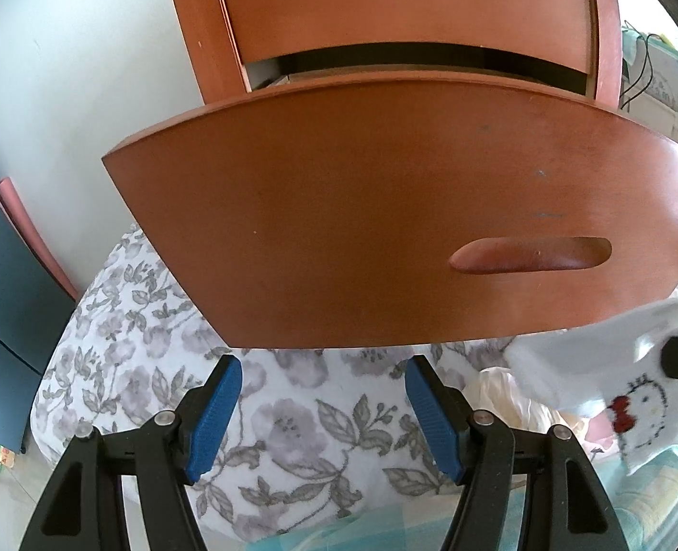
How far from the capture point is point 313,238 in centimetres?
11.6

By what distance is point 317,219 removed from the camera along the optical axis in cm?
10.8

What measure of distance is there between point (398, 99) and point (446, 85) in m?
0.016

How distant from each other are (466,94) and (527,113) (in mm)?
24

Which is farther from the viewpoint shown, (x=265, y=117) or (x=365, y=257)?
(x=365, y=257)

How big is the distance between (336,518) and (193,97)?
82.2 centimetres

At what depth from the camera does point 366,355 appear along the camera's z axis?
304mm

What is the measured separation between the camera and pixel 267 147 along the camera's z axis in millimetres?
87

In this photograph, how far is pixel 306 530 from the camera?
18.4cm

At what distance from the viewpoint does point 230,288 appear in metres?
0.139

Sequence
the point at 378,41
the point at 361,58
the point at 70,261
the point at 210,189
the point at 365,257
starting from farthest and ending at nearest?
the point at 70,261, the point at 361,58, the point at 378,41, the point at 365,257, the point at 210,189

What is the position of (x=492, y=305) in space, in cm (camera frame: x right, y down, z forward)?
(8.3, 1.6, 14.3)

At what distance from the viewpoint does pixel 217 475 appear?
224 mm

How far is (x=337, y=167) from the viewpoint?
0.304 ft

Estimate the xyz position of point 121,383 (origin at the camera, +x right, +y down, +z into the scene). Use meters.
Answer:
(-0.299, 0.149, 0.303)

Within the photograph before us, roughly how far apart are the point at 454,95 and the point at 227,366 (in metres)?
0.122

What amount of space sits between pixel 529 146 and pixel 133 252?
2.168 ft

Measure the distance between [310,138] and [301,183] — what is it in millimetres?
17

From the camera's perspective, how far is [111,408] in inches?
10.89

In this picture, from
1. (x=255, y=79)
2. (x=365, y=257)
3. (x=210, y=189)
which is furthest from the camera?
(x=255, y=79)

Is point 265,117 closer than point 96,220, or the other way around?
point 265,117

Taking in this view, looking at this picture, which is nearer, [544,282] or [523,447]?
[523,447]

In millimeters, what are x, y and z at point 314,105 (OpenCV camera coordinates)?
(-7, -51, 77)
